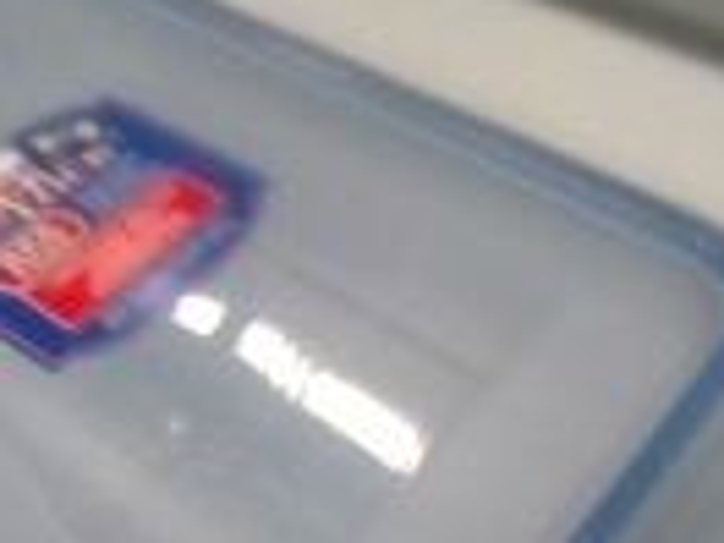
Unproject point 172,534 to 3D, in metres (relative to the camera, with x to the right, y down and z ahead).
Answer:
(-0.025, 0.035, 0.156)

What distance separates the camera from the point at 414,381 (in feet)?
0.57

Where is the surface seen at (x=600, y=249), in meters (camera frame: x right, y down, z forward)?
(0.037, -0.004, 0.190)

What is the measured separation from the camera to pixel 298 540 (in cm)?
15.6

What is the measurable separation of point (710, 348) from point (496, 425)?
3.5 centimetres

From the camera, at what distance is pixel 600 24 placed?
328 mm

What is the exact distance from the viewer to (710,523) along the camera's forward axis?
0.769 feet

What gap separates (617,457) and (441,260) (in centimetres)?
4.3

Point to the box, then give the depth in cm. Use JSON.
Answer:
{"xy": [298, 414], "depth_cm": 16.9}

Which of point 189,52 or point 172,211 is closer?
point 172,211

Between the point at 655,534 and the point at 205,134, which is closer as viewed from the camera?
the point at 655,534

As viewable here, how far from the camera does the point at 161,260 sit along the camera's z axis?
0.19 m

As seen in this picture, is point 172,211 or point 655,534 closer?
point 655,534

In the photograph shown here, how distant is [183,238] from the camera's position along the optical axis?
19.1 cm

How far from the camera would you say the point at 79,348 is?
0.18 m

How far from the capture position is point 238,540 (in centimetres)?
15.6

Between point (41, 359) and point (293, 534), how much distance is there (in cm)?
4.8
